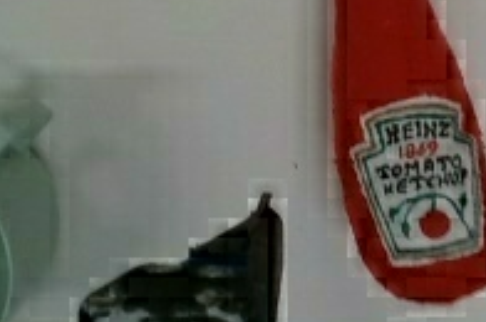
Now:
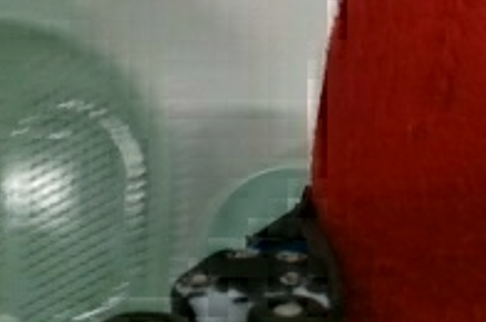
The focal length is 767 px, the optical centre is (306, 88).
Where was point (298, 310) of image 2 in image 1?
on the gripper
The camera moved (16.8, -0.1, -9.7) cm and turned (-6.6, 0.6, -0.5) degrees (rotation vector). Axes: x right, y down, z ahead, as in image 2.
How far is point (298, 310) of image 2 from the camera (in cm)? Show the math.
Match in image 1: it moves with the camera, so can't triangulate
Depth ≈ 10.9 cm
